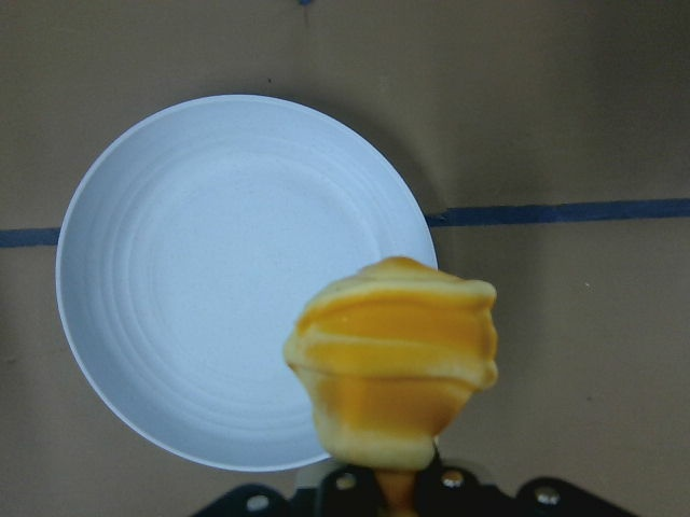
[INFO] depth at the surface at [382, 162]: 0.251 m
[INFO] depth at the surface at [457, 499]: 0.107 m
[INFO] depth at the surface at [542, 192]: 0.271 m
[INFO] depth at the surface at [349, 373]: 0.122 m
